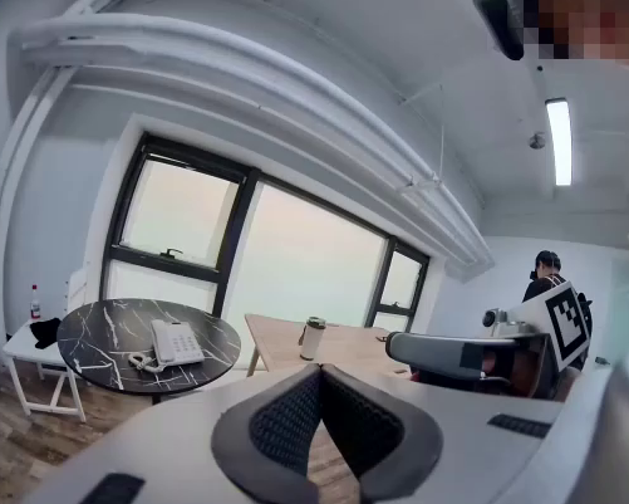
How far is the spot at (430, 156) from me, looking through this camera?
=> 192 cm.
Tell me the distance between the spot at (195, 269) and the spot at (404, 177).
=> 174 cm.
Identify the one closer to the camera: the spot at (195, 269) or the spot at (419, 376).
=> The spot at (419, 376).
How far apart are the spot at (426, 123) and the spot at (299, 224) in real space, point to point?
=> 203 cm.
